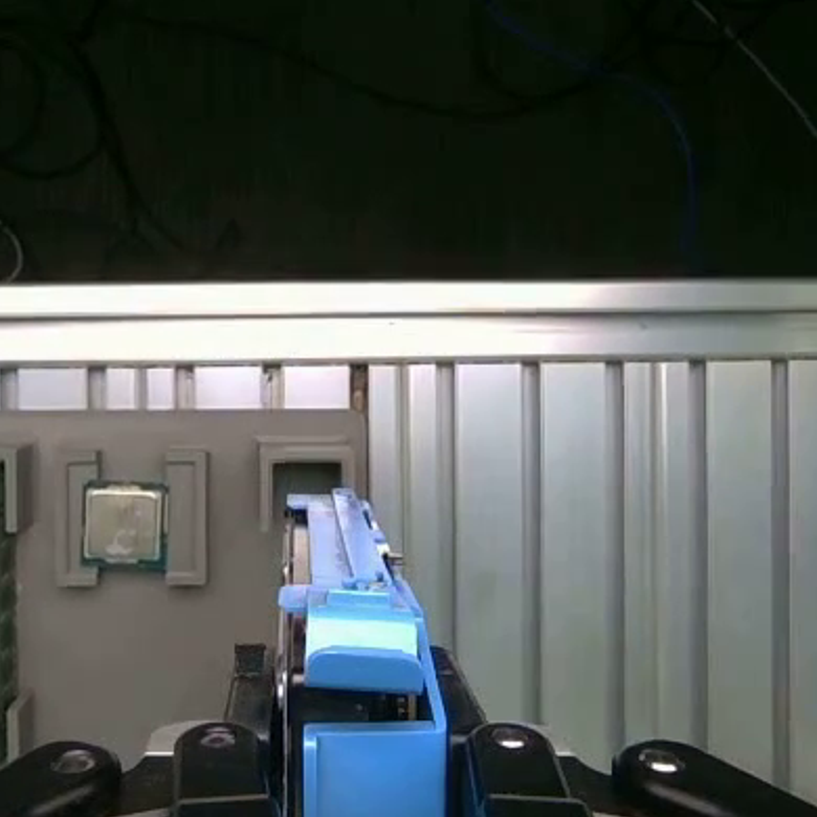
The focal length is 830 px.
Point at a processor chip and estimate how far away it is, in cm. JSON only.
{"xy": [122, 514], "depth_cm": 35.7}
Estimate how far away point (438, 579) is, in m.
0.38
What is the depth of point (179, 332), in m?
0.38
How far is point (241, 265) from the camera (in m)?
1.22
